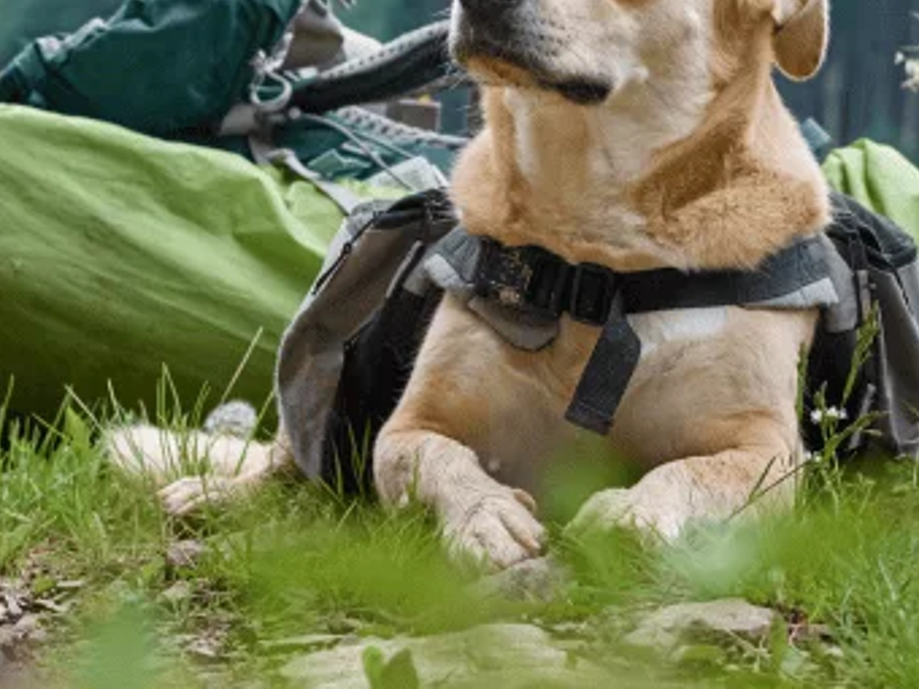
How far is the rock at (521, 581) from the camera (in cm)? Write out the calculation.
Opposite edges: (486, 591), (567, 572)
Real span: about 10.6 cm
Apparent span = sqrt((567 - 486)^2 + (591 - 572)^2) = 83 px
Focal length: about 2060 px
Depth = focal length * real span / apparent span = 2060 * 10.6 / 83 = 263.1 cm
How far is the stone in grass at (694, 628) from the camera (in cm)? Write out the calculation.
Opposite edges: (630, 631), (780, 619)
Real span: about 17.2 cm
Apparent span = sqrt((780 - 630)^2 + (631 - 619)^2) = 150 px
Depth = focal length * real span / apparent span = 2060 * 17.2 / 150 = 236.2 cm
